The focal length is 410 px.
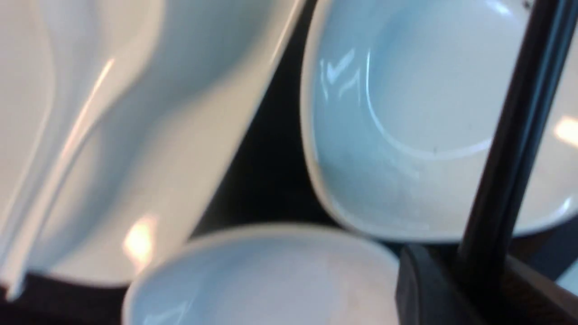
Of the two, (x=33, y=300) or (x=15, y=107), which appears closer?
(x=15, y=107)

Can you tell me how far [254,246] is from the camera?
18.0 cm

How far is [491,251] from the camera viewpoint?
94 mm

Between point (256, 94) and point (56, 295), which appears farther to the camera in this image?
point (56, 295)

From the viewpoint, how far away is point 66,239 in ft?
0.588

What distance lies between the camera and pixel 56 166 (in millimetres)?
163

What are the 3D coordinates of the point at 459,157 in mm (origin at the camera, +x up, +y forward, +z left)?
(5, 177, -70)

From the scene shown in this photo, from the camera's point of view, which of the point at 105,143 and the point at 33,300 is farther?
the point at 33,300

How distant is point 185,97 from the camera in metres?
0.156

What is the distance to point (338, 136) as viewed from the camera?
0.515 feet

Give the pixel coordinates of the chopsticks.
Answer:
[510, 149]

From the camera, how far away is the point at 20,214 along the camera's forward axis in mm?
171

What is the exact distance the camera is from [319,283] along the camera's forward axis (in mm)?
195

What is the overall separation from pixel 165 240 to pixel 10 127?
74mm

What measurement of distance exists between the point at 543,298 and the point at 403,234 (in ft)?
0.276

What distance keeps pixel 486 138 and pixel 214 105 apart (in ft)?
0.376

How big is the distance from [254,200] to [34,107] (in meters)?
0.090

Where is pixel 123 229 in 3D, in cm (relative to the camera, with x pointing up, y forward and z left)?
(-2.6, 18.0, 7.6)
